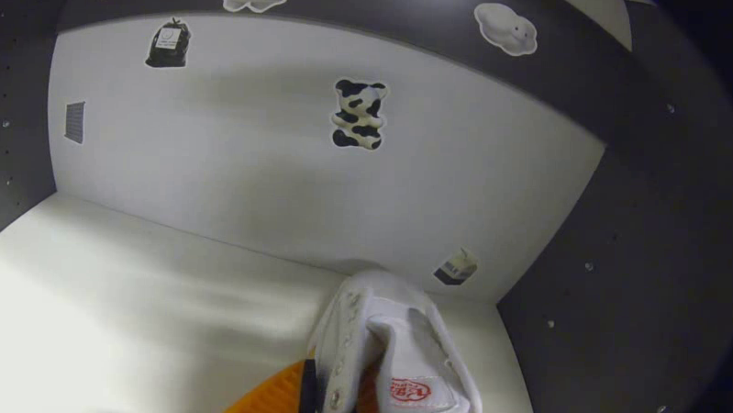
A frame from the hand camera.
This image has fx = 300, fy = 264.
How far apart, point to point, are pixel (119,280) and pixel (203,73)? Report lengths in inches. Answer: 6.9
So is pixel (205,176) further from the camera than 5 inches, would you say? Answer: yep
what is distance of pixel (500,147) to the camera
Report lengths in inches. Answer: 7.6
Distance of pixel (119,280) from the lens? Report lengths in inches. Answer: 5.9
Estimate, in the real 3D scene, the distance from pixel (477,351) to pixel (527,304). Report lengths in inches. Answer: 2.8
